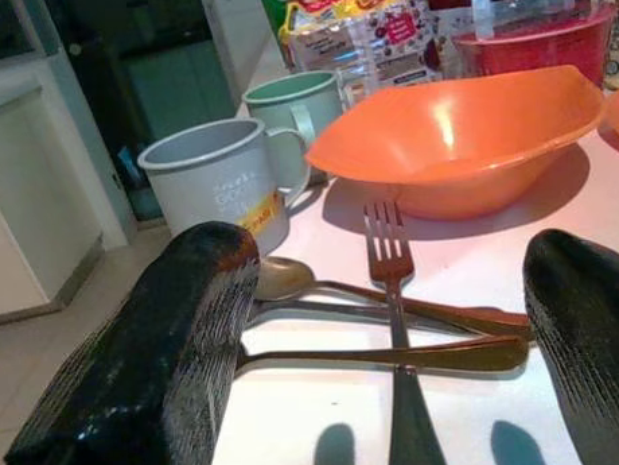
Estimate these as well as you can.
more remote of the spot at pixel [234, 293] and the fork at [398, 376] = the fork at [398, 376]
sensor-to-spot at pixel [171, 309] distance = 0.073 m
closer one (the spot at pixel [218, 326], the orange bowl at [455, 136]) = the spot at pixel [218, 326]
